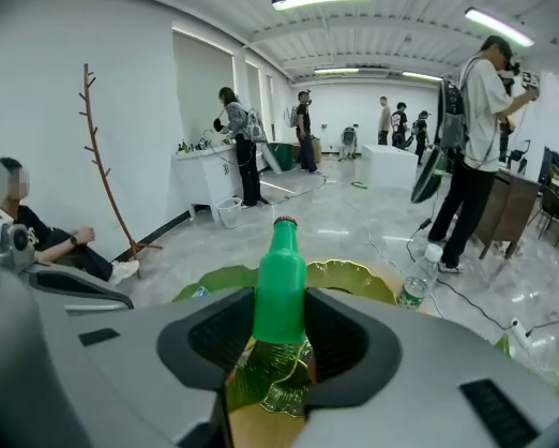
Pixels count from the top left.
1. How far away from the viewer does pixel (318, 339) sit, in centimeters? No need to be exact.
I'd say 9 centimeters.
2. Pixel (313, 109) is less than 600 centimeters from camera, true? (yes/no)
Yes
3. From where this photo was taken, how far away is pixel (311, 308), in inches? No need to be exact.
Its depth is about 4 inches.
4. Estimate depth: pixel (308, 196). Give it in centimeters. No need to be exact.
It's roughly 221 centimeters from the lens.
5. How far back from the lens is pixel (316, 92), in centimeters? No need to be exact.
I'd say 404 centimeters.
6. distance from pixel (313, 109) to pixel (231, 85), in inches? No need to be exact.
My estimate is 121 inches.
